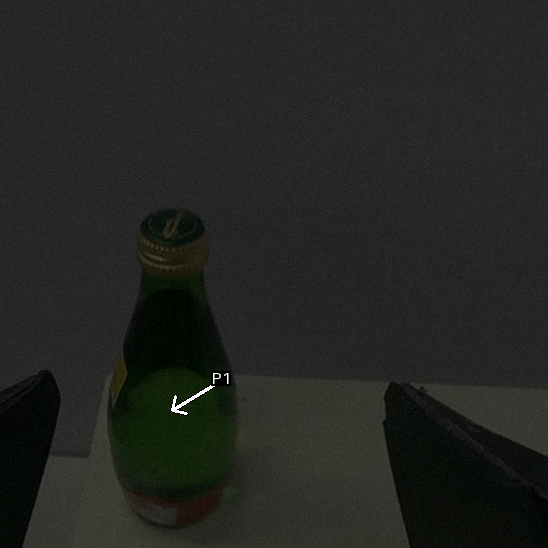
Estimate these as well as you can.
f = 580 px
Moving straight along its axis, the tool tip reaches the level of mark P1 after 60mm.
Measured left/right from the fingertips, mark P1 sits 28mm left.
